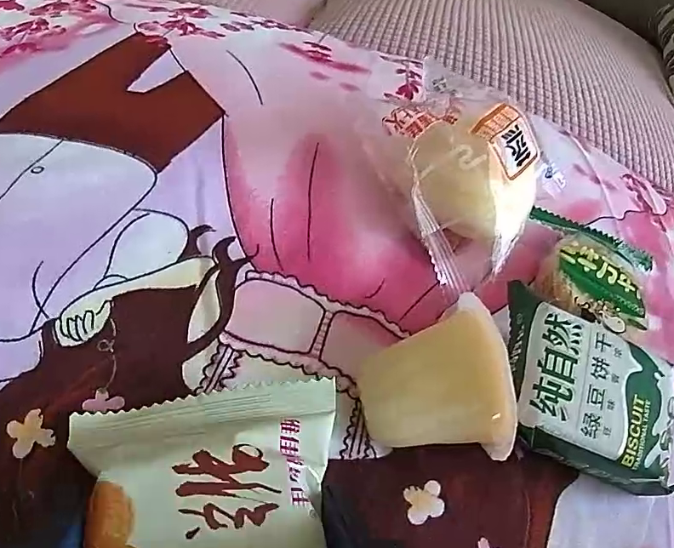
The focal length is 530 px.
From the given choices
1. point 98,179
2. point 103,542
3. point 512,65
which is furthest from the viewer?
point 512,65

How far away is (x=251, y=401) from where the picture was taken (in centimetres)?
11.6

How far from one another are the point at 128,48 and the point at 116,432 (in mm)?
211

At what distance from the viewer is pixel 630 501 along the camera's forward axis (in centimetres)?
15.2

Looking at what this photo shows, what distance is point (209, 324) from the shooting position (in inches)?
5.85

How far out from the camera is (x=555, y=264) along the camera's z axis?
193mm

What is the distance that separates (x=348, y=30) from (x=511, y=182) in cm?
26.1

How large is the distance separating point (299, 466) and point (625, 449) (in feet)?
0.341

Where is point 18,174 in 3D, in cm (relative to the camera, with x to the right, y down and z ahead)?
(-10.9, -3.9, 15.8)

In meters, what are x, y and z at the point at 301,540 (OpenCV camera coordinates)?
(-0.005, 0.054, 0.096)

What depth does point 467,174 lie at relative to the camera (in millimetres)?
175

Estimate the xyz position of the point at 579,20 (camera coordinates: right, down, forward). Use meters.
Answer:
(0.307, -0.308, 0.530)

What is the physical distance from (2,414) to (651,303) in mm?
245

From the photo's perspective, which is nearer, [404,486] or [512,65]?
[404,486]

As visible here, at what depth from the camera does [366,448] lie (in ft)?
0.461

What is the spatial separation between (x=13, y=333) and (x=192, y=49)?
183 mm

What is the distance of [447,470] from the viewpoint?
14.2 centimetres

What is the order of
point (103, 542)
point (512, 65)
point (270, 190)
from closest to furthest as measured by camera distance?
point (103, 542) → point (270, 190) → point (512, 65)

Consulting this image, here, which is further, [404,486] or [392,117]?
[392,117]

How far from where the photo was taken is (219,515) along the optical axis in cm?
9.4

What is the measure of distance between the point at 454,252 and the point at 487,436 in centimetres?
7.3

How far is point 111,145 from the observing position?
7.02 inches

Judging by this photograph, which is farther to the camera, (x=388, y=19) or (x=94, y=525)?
(x=388, y=19)
